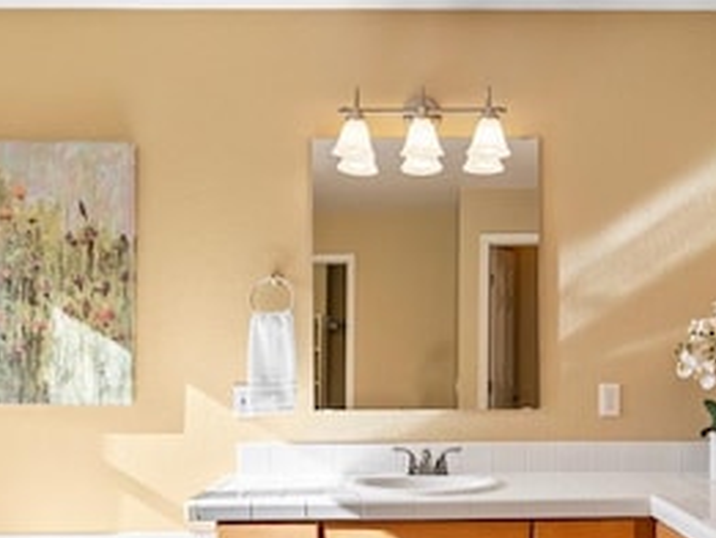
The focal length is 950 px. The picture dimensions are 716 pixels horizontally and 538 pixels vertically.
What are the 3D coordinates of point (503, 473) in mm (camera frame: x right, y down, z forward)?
(496, 697, 3138)

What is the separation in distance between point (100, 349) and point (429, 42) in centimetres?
153

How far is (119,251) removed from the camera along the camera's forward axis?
10.8 ft

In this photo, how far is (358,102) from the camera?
330cm

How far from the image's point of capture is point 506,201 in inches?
128

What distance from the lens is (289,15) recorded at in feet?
11.0

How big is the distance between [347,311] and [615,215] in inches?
38.6

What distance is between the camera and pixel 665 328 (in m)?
3.19

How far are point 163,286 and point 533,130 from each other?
1.38 meters

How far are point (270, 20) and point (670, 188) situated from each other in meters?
1.48

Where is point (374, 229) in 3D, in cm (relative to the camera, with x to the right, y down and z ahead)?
(6, -13, 325)

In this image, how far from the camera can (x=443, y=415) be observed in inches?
126

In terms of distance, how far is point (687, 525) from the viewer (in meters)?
2.23

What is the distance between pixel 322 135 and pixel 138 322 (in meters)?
0.89

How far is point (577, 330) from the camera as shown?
10.5 ft

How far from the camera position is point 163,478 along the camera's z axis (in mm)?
3219

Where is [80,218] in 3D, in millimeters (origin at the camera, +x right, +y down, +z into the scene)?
(-925, -159, 3300)

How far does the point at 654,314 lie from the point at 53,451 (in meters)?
2.11
